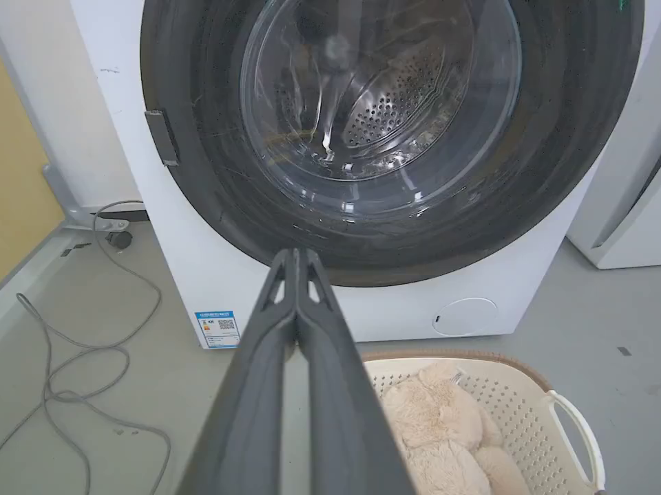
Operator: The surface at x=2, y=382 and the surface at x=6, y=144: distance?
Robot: 56.9 cm.
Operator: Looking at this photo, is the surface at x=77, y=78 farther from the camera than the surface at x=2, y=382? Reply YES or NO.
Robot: YES.
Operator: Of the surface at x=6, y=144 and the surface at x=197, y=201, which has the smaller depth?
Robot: The surface at x=197, y=201.
